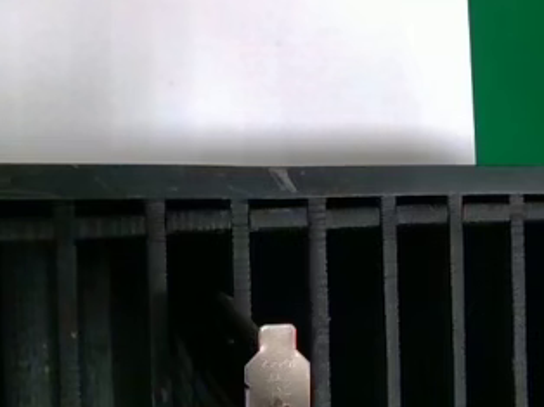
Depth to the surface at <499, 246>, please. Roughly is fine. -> 15 inches
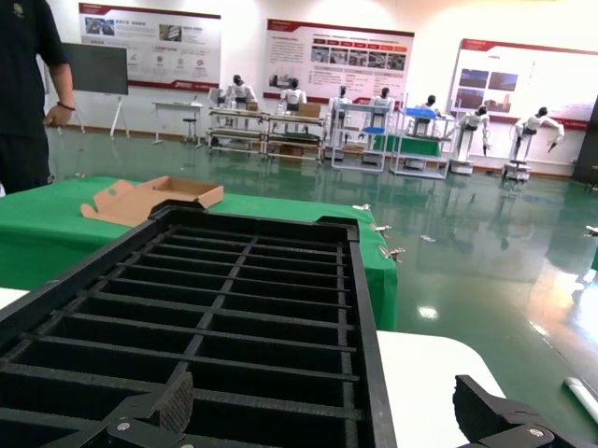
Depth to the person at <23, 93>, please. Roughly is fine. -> 58 inches
